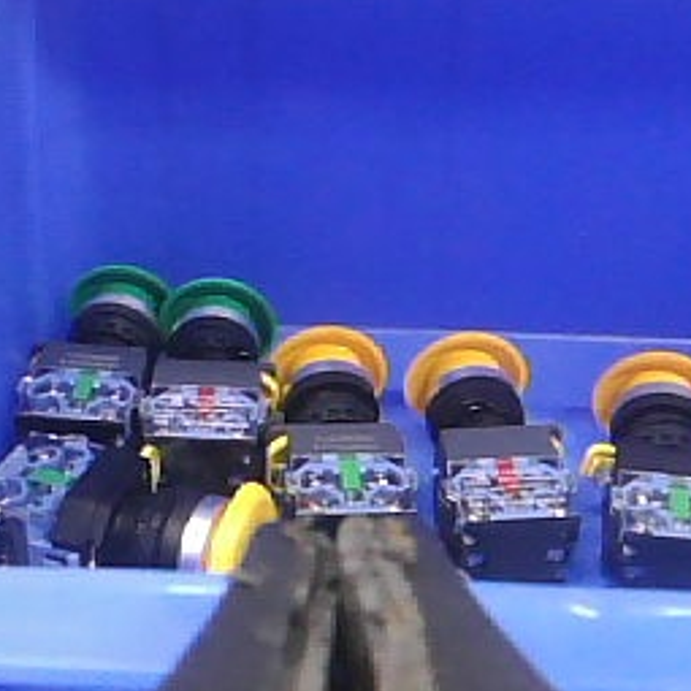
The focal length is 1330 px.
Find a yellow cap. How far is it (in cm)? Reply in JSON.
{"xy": [467, 350], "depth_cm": 41.3}
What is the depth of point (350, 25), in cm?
42.2
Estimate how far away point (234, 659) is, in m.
0.10
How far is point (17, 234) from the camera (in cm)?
40.1
